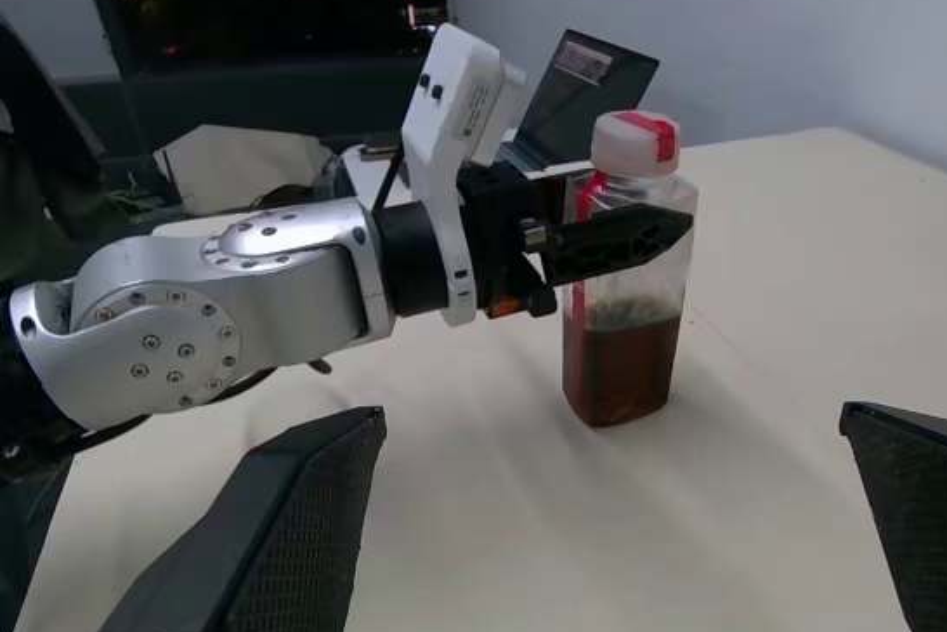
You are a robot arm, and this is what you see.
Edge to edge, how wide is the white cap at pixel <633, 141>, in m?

Looks like 0.037 meters.

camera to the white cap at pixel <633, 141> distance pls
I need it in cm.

29.0 centimeters or so.

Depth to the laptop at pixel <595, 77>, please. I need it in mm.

About 1021 millimeters from the camera.

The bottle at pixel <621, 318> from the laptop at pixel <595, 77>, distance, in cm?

Approximately 79.5 centimeters.

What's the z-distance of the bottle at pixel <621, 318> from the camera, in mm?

Depth: 340 millimeters.

